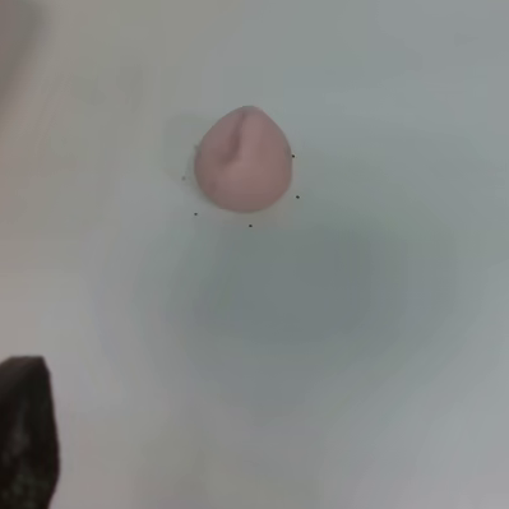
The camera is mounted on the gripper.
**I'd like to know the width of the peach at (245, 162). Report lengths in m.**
0.06 m

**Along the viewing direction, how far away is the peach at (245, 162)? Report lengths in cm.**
46 cm

